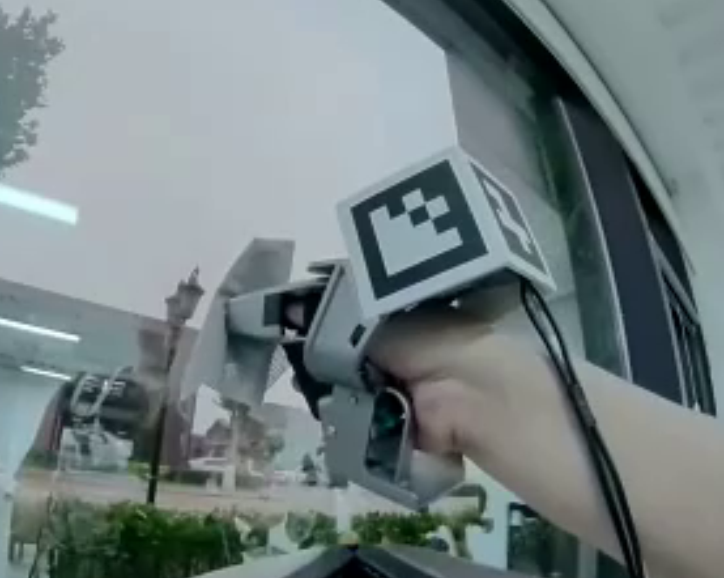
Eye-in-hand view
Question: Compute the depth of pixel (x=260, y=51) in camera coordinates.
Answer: 72.4 centimeters

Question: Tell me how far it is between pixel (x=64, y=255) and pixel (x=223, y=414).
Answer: 30.2 centimeters

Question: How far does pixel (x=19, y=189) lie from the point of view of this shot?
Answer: 42.7 centimeters

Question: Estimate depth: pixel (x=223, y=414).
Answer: 49.4 centimeters

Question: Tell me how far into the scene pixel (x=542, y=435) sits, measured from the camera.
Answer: 15.3 centimeters

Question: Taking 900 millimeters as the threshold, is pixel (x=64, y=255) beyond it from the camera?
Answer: Nope

